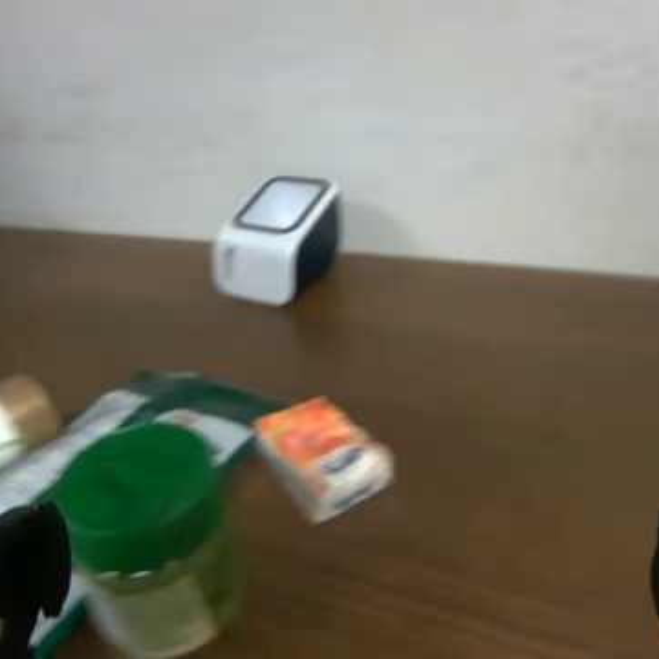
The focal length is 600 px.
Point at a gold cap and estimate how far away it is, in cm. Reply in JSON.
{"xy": [22, 396], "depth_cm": 37.0}
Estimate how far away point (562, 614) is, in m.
0.27
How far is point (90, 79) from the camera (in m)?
0.67
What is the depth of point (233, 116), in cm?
63.3
